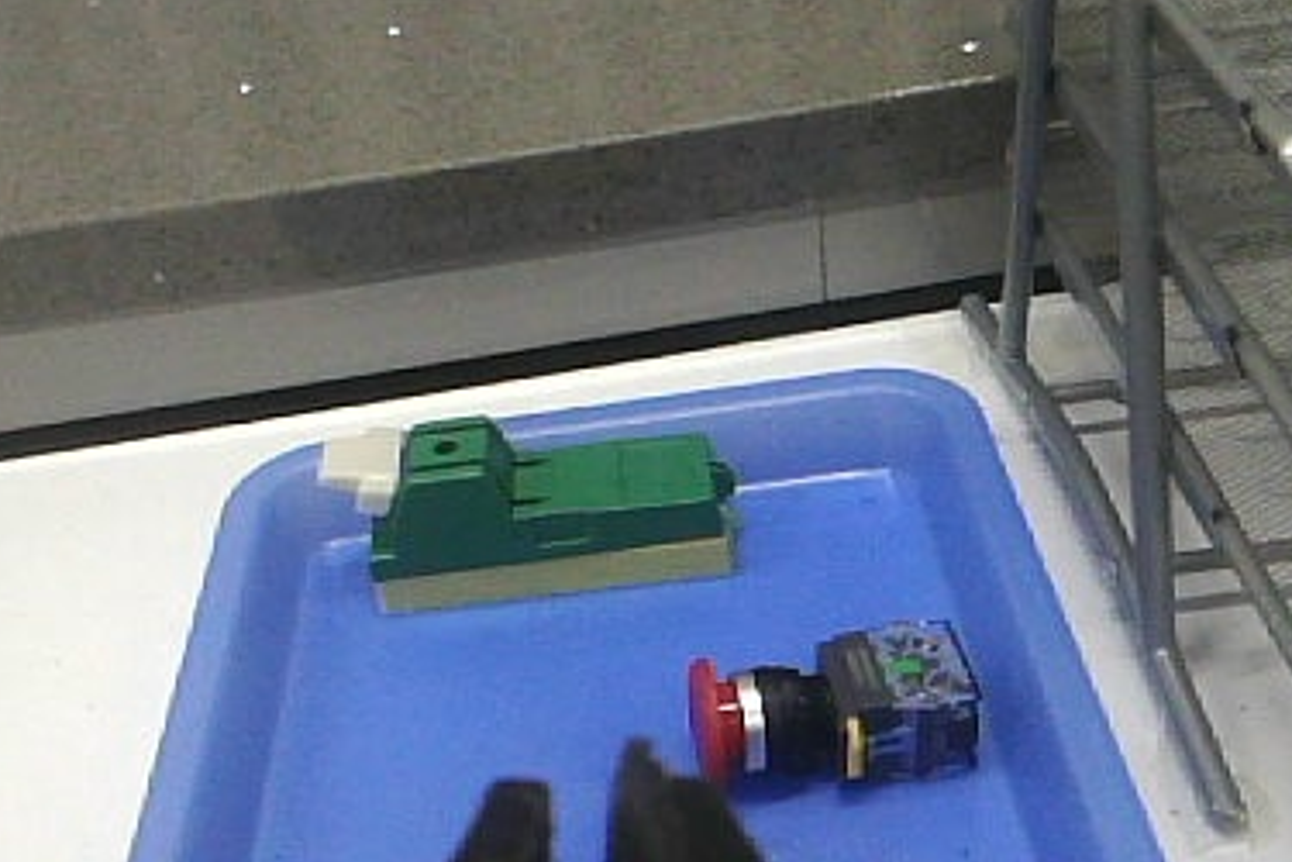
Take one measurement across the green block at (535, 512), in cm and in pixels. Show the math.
Real size ~ 10.8 cm
Edges: (391, 512), (728, 512)
Apparent size = 728 - 391 = 337 px
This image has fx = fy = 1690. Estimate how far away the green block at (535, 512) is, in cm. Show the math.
Distance = focal length * real size / apparent size = 1690 * 10.8 / 337 = 54.2 cm
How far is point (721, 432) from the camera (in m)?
0.583
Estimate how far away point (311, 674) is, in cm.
54.1
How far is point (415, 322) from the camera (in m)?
0.666
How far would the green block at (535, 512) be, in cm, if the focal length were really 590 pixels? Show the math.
Distance = focal length * real size / apparent size = 590 * 10.8 / 337 = 18.9 cm
